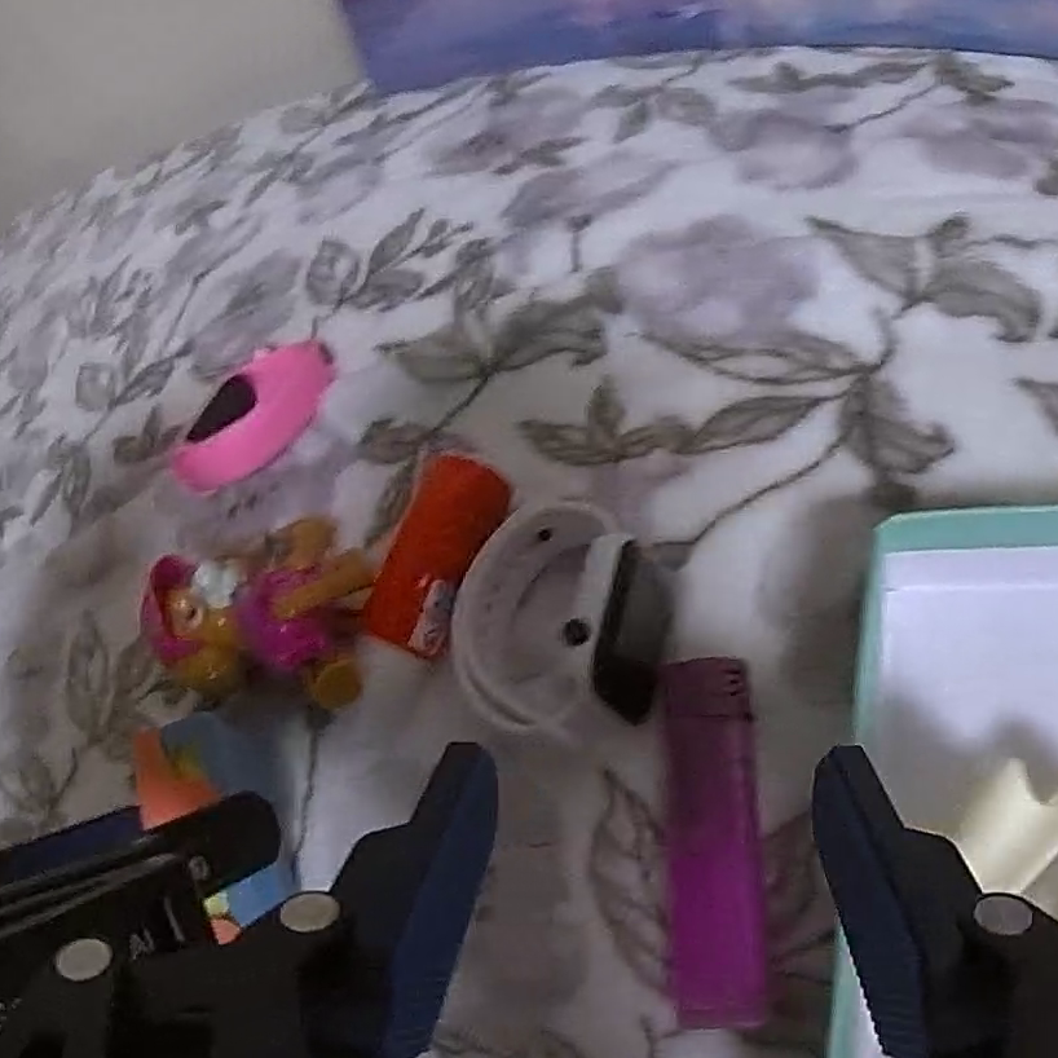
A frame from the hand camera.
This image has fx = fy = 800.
If a robot misplaced the slim translucent purple plastic tube onto the orange cylinder at column 455, row 507's location, which direction in the image fixes it, left or right?
a: left
b: right
=> b
Turn this photo 90° to the right: does the slim translucent purple plastic tube end up below or above the orange cylinder at column 455, row 507?
a: above
b: below
=> b
